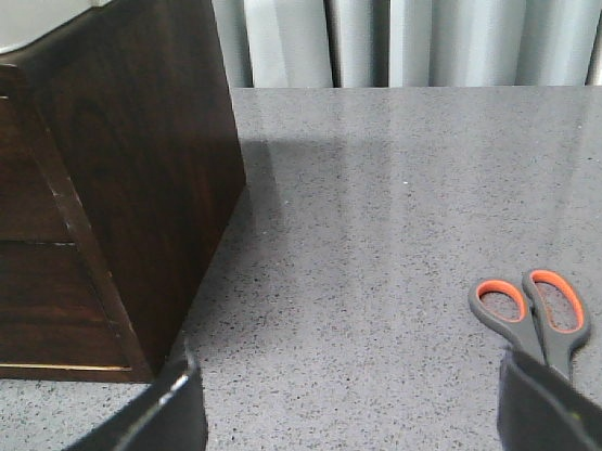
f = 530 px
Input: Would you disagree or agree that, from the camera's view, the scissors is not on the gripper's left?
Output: agree
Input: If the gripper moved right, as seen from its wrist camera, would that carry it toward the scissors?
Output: yes
